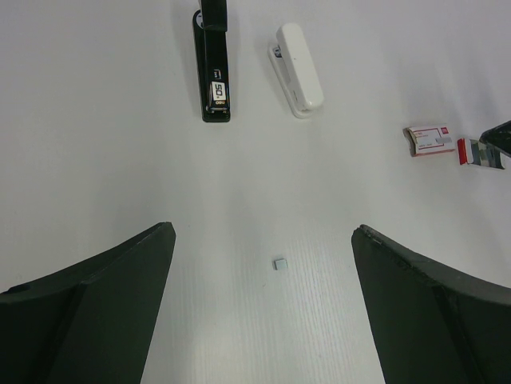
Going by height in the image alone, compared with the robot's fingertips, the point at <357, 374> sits lower.
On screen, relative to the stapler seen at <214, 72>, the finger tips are lower.
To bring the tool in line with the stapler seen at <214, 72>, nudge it left.
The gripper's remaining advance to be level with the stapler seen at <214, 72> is 9.0 inches.
